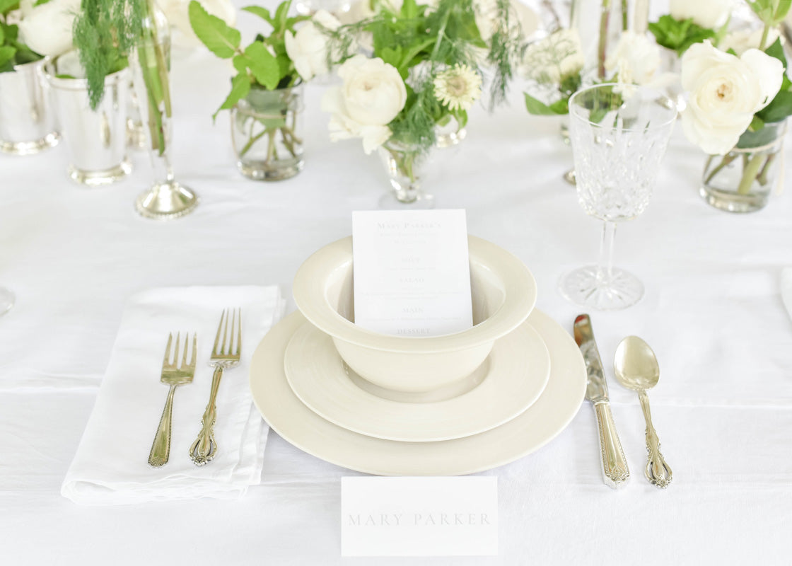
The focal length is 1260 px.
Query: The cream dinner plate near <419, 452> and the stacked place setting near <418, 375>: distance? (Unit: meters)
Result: 0.058
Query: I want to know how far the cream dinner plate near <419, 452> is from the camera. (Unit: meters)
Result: 0.948
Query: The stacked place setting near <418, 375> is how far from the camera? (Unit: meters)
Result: 0.952
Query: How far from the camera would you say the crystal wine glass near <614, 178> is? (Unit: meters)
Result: 1.144
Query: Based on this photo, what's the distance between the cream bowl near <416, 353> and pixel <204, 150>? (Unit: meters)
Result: 0.666
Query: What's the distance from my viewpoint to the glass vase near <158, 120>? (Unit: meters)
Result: 1.306
